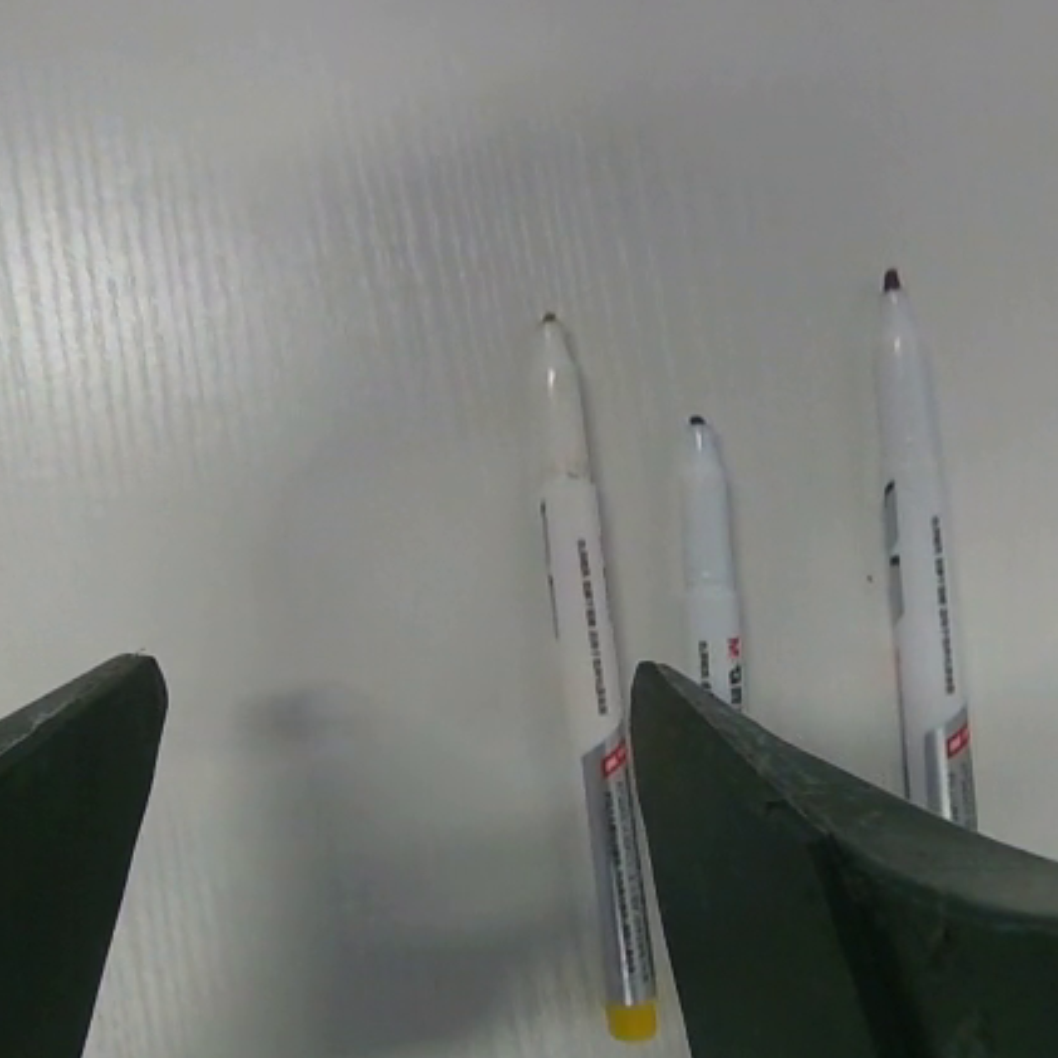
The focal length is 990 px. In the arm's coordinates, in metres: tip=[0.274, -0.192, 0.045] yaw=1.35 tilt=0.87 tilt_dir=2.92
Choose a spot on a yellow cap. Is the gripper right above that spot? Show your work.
Yellow cap: pixel (632, 1024)
Going straight down, the gripper lands at: (443, 668)
Offset right in the image ≈ 0.034 m
Offset up in the image ≈ -0.065 m
Image right, in the arm's axes = (cos(yaw), sin(yaw)) = (cos(1.35), sin(1.35)) = (0.219, 0.976)
Image up, in the arm's axes = (-sin(yaw), cos(yaw)) = (-0.976, 0.219)
Move = offset right * image right + offset up * image up = 0.034 * (0.219, 0.976) + (-0.065) * (-0.976, 0.219) = (0.071, 0.019) m
New position = tip + move = (0.274, -0.192) + (0.071, 0.019) = (0.345, -0.173) m
Length of the move = sqrt(0.071^2 + 0.019^2) = 0.073 m
Lined up (within 0.02 m)? 0.073 >= 0.02, so no
